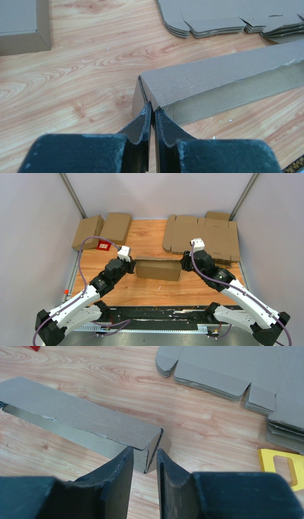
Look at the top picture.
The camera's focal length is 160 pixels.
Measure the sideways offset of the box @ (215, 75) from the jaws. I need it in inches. 2.4 in to the right to line up with the box @ (215, 75).
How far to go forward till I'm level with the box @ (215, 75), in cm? The box @ (215, 75) is 2.7 cm ahead.
